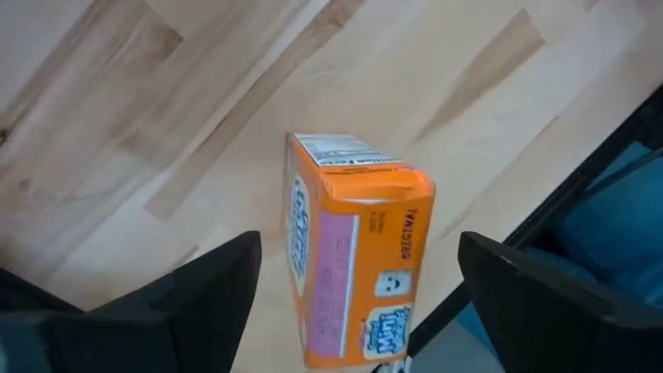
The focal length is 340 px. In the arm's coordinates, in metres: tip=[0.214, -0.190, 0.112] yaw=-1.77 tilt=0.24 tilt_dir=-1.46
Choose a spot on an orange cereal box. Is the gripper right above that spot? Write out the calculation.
Orange cereal box: at (357, 207)
Spot straight below the gripper: (361, 243)
Offset right in the picture ≈ -0.002 m
Offset up in the picture ≈ 0.013 m
Picture right, in the arm's axes = (cos(yaw), sin(yaw)) = (cos(-1.77), sin(-1.77)) = (-0.198, -0.980)
Picture up, in the arm's axes = (-sin(yaw), cos(yaw)) = (0.980, -0.198)
Move = offset right * picture right + offset up * picture up = -0.002 * (-0.198, -0.980) + 0.013 * (0.980, -0.198) = (0.013, -0.001) m
Target = tip + move = (0.214, -0.190) + (0.013, -0.001) = (0.227, -0.191) m
Distance to move = sqrt(0.013^2 + (-0.001)^2) = 0.013 m
Lined up (within 0.02 m)? 0.013 < 0.02, so yes
